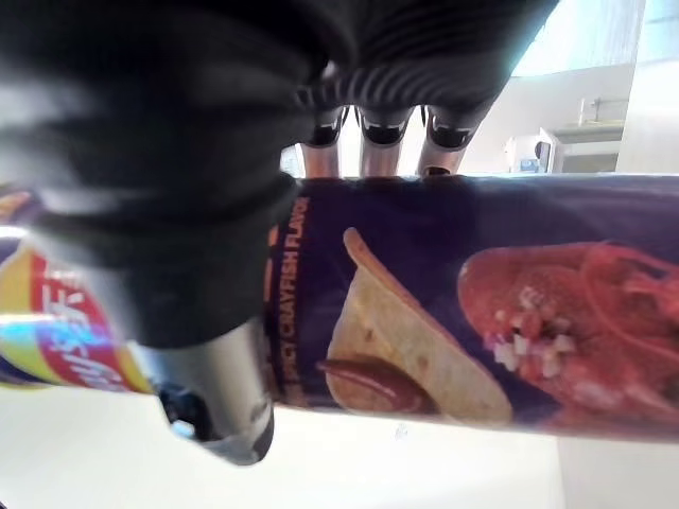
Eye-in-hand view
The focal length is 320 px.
Not the pixel distance, the real one: how far is the spot at pixel <139, 367> from the can seen at <477, 308>? I need it in cm. Tell me briefly.

About 9.1 cm.

Need depth of the spot at pixel <613, 176> from the camera. I need it in cm. Answer in a sentence.

I'd estimate 8.1 cm.

What is the depth value of the spot at pixel <402, 106>? I need it in cm. Tell me briefly.

Depth: 7.4 cm.

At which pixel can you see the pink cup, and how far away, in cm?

I can't tell, because I don't see any pink cup.

